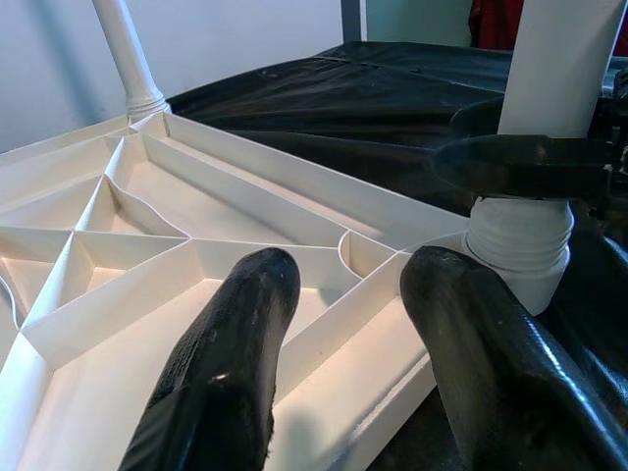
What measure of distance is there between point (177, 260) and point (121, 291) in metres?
0.034

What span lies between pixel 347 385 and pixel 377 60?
0.809 meters

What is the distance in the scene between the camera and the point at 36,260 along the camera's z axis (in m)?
0.282

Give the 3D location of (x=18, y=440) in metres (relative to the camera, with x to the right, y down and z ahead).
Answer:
(-0.129, 0.087, 0.170)

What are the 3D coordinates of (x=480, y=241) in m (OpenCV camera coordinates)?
(0.079, 0.002, 0.194)

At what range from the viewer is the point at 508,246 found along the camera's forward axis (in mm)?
185

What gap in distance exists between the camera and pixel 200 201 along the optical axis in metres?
0.340

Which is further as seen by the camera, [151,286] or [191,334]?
[151,286]

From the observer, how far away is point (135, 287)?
219mm

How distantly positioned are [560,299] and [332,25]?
2.650 ft

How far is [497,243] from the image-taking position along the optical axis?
18.7 centimetres

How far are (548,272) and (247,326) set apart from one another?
17.1 cm

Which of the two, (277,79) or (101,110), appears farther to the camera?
(277,79)

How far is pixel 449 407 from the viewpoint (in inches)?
3.03

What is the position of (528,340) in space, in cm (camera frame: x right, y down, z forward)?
(3.2, 1.6, 6.1)

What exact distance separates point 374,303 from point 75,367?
161 millimetres

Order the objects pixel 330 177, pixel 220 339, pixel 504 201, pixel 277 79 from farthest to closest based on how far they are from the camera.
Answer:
pixel 277 79, pixel 330 177, pixel 504 201, pixel 220 339

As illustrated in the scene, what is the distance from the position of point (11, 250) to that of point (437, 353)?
12.50 inches

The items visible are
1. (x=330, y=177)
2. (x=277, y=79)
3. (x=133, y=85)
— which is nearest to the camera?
(x=330, y=177)

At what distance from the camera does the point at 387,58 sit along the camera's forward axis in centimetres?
84.7

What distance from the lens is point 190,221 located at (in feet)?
1.038

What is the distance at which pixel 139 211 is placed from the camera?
0.978 ft

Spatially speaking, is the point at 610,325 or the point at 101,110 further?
the point at 101,110
